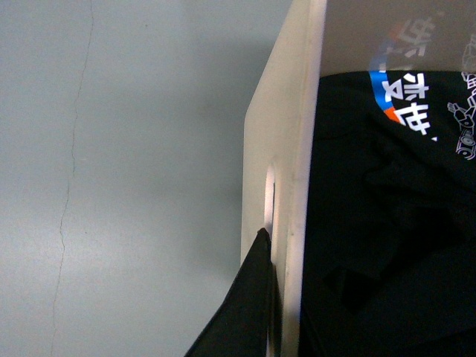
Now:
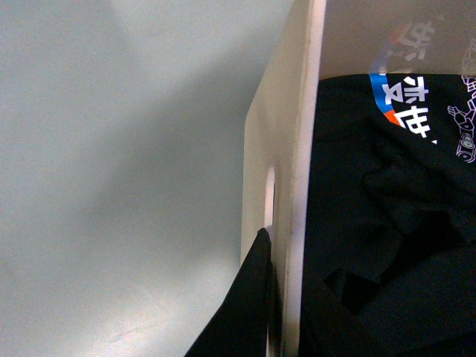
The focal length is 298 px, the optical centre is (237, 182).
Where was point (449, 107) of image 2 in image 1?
[449, 104]
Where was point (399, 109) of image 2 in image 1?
[398, 106]
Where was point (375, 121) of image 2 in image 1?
[374, 119]
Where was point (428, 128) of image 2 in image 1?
[427, 125]
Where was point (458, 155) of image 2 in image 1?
[458, 152]
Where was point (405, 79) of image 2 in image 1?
[405, 76]
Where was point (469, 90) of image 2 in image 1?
[469, 87]
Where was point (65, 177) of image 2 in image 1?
[63, 177]
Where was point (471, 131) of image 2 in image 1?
[471, 128]
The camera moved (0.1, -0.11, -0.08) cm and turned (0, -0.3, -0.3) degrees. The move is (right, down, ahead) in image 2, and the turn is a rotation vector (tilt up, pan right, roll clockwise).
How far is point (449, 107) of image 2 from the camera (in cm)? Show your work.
Match in image 1: (449, 104)
Lens distortion: small
With the camera's turn undone = (449, 104) rotated by (0, 0.3, 0.3) degrees = (452, 105)
Disparity in x = 452 − 449 = 3 px, too small to triangulate
Depth ≈ 25.3 cm
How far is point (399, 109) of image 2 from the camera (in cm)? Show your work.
Match in image 1: (398, 106)
Lens distortion: small
With the camera's turn undone = (398, 106) rotated by (0, 0.3, 0.3) degrees = (400, 107)
Disparity in y = 107 − 109 = -2 px, too small to triangulate
Depth ≈ 25.4 cm
